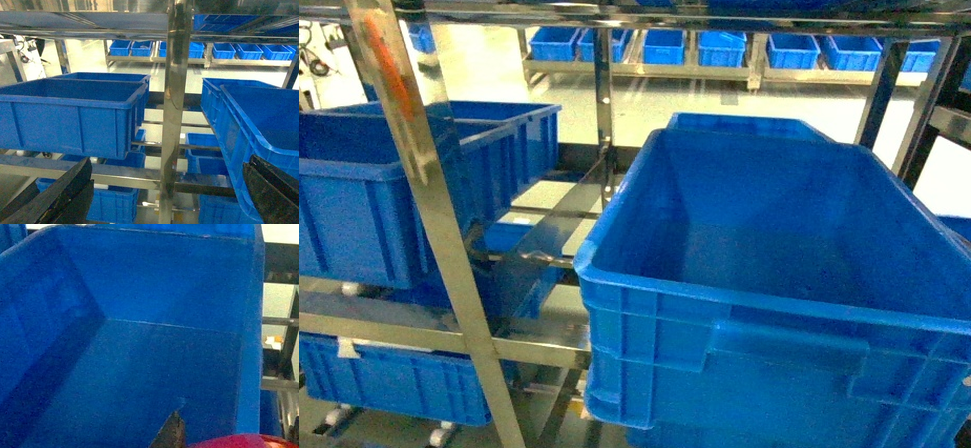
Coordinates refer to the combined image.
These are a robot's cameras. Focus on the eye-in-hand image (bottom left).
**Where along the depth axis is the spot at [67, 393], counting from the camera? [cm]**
49.3

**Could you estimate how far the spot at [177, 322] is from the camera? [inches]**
23.3

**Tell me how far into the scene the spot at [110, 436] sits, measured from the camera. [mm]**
429

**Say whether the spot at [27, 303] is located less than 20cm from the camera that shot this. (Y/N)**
N

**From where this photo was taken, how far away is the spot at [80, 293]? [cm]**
60.8

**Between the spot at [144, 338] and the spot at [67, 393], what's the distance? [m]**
0.152

